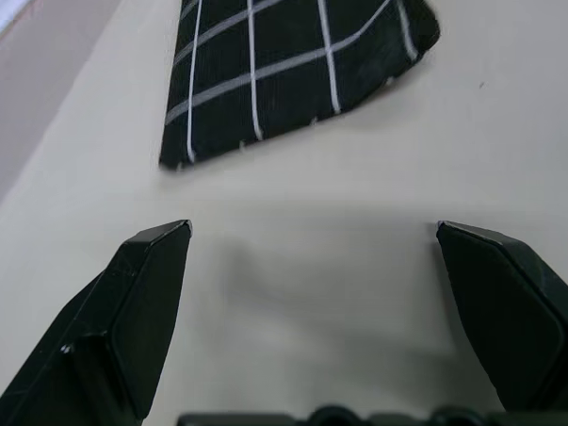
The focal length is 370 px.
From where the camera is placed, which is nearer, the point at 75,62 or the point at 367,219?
the point at 367,219

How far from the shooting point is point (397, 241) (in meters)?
0.11

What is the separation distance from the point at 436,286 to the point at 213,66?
142mm

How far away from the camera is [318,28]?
0.15m

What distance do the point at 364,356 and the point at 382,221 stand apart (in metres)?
0.04

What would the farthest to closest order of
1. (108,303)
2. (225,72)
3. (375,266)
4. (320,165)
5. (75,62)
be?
(75,62), (225,72), (320,165), (375,266), (108,303)

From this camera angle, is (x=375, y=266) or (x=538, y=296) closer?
(x=538, y=296)

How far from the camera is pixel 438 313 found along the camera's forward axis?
100 mm

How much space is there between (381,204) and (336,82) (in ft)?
0.17

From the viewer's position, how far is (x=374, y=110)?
0.13 metres

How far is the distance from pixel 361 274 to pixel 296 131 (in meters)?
0.07

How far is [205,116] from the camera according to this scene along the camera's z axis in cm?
17.1

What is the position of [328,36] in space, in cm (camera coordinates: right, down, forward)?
(1.8, -7.0, 14.8)

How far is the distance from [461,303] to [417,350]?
0.02 metres

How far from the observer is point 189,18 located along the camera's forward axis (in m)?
0.21

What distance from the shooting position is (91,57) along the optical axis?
0.29 meters

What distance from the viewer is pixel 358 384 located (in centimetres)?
10.2

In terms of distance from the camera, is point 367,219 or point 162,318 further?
point 367,219

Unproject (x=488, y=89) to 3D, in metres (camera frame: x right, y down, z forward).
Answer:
(0.065, -0.039, 0.117)

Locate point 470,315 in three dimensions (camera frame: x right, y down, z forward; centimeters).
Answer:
(4.3, 2.3, 8.4)

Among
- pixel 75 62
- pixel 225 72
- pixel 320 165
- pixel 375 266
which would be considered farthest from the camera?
pixel 75 62

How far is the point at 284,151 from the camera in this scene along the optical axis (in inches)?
5.93

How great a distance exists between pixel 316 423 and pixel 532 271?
1.90 inches
